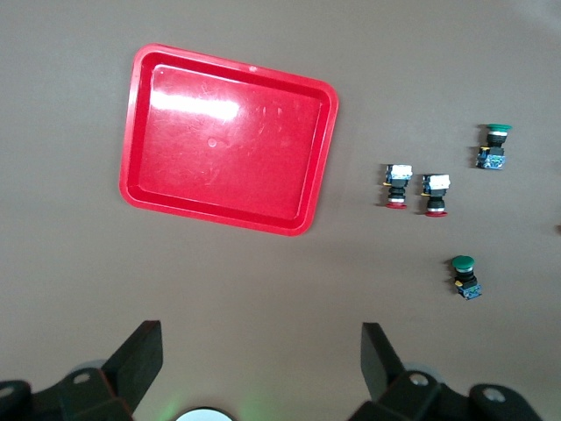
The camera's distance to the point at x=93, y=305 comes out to 64 centimetres.
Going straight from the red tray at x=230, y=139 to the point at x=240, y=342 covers 39 centimetres.
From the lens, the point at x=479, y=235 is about 65 centimetres away.
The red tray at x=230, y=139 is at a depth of 59 centimetres.
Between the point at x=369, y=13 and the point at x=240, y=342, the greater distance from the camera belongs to the point at x=240, y=342.
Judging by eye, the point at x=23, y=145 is 57 centimetres from the camera.
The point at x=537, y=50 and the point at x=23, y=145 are 90 centimetres apart.
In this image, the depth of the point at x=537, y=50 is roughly 59 centimetres.
